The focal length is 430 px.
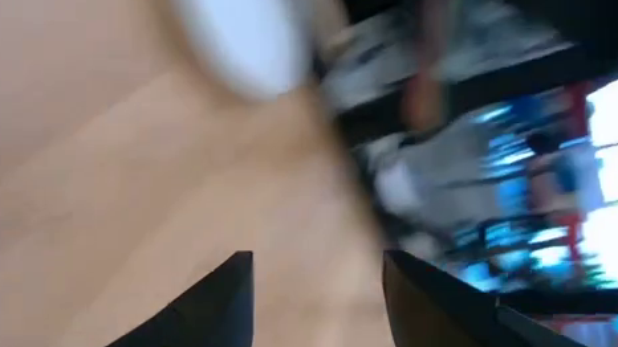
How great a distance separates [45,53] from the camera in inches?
10.60

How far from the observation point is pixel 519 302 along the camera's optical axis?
0.675m

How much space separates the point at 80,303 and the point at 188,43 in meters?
0.244

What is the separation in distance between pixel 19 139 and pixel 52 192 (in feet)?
0.119

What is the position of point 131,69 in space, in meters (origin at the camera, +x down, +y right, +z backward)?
(-0.081, -0.138, -0.328)

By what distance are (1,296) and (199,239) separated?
157 millimetres

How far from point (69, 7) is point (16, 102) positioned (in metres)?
0.085

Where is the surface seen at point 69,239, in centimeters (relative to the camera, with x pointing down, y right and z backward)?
(4.1, -15.1, -25.9)

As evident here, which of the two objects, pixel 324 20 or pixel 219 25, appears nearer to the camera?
pixel 219 25

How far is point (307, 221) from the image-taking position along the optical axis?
0.515 m

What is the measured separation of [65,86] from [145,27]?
3.86 inches

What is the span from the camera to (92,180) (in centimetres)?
28.1

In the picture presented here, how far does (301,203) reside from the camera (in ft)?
1.675

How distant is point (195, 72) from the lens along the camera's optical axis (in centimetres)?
39.1

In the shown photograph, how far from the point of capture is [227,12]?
442 mm

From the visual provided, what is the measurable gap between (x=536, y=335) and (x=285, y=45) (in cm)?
48.3

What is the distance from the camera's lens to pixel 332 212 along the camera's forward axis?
0.574 m

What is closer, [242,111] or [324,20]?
[242,111]

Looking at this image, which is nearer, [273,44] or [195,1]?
[195,1]

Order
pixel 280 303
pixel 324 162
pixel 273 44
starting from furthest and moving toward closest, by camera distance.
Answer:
1. pixel 324 162
2. pixel 273 44
3. pixel 280 303

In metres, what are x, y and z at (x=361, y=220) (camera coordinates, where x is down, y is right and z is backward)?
(0.071, 0.078, -0.651)

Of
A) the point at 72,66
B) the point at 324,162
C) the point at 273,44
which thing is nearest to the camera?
the point at 72,66

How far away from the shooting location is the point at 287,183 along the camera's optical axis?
492 mm
